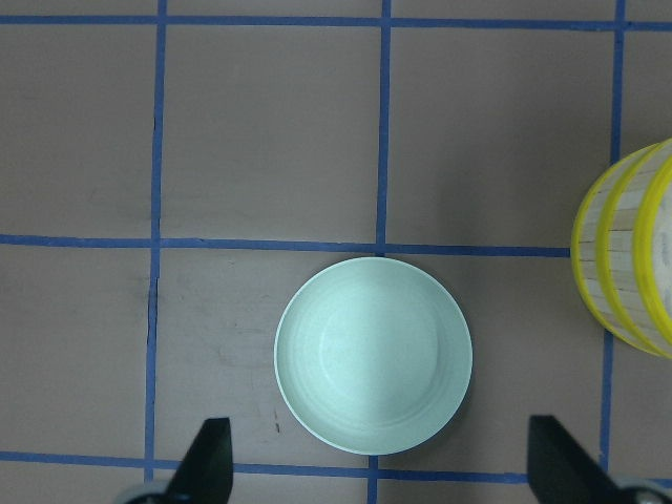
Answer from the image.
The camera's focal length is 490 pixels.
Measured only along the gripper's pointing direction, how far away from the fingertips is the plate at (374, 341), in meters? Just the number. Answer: 0.349
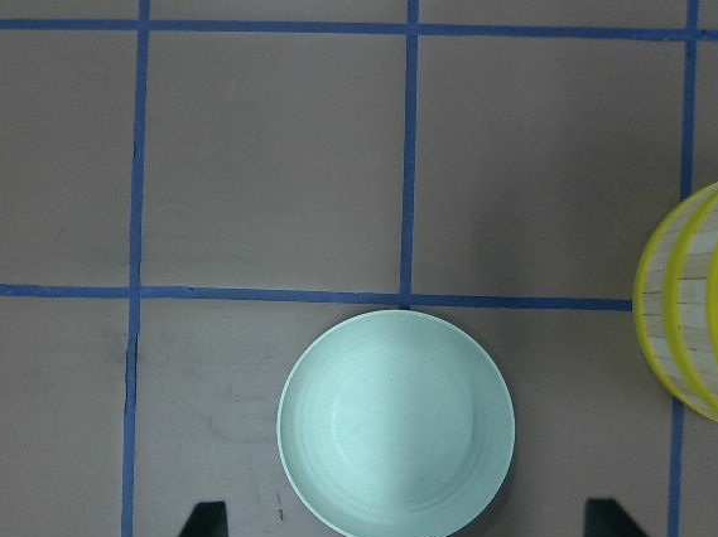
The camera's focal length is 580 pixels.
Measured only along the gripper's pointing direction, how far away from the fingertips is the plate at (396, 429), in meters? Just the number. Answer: 0.348
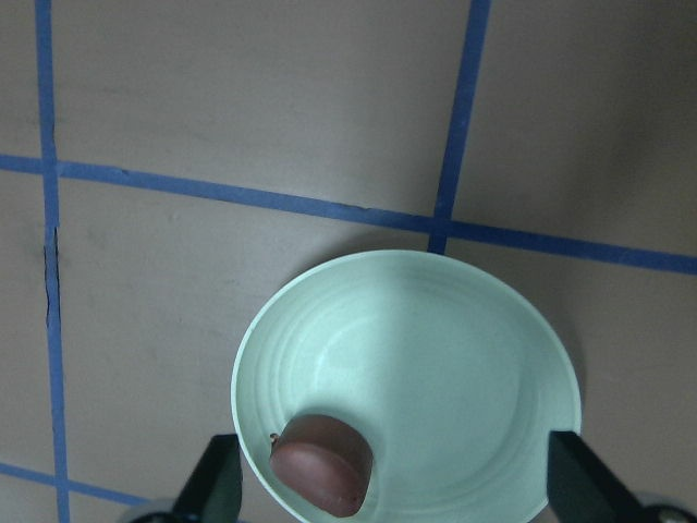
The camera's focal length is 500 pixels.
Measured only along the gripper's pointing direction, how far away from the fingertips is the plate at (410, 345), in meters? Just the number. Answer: 0.141
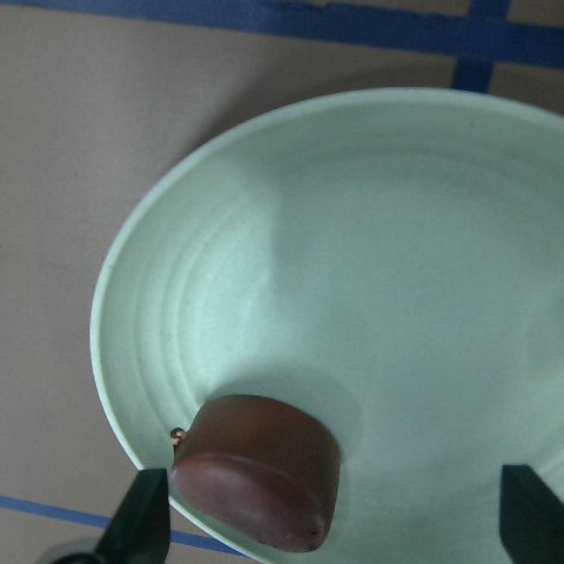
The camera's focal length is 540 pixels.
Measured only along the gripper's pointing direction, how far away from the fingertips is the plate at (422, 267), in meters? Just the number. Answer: 0.019
